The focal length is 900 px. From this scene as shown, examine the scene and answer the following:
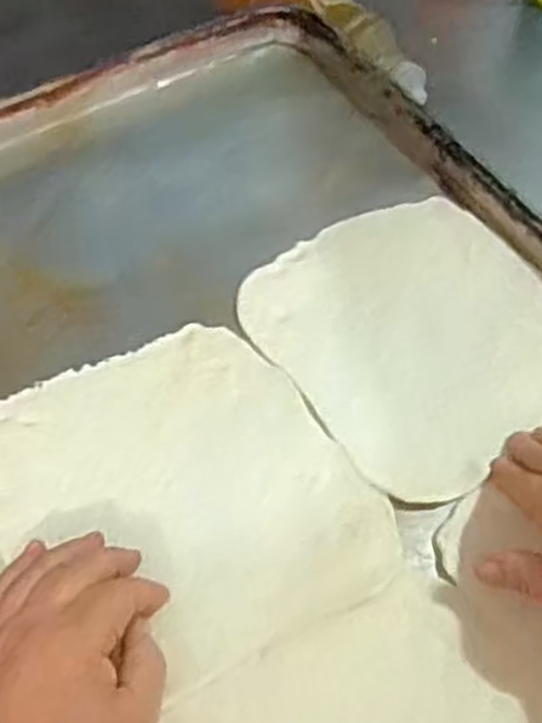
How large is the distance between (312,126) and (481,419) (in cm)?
25.3

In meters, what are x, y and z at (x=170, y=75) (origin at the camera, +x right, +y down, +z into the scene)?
(-0.071, -0.205, 0.666)

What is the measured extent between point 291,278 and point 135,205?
0.117m

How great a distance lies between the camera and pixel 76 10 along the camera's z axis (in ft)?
2.879

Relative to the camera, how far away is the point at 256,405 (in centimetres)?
51.8

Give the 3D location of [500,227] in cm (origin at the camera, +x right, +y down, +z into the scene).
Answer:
(15.2, -8.8, 59.6)

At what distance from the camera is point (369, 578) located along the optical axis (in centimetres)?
45.9

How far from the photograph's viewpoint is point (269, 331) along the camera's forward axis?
54.5 centimetres

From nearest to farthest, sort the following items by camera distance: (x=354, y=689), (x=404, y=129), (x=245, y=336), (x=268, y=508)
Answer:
1. (x=354, y=689)
2. (x=268, y=508)
3. (x=245, y=336)
4. (x=404, y=129)

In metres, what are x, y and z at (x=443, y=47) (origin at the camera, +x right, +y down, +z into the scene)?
(0.170, -0.306, 0.894)

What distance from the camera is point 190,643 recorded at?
442mm

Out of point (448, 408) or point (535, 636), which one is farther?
point (448, 408)

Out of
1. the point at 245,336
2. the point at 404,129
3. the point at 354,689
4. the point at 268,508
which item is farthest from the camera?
the point at 404,129

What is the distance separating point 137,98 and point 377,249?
20.2 centimetres

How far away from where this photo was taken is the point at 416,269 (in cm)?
58.2

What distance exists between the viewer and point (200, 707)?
427mm

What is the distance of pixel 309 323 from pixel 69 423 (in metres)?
0.154

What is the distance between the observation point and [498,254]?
1.937 ft

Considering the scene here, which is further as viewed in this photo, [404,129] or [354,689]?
[404,129]

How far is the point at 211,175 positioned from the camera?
0.622 metres

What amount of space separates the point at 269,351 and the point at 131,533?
0.448 feet

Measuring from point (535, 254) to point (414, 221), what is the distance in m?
0.083

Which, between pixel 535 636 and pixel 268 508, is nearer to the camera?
pixel 535 636
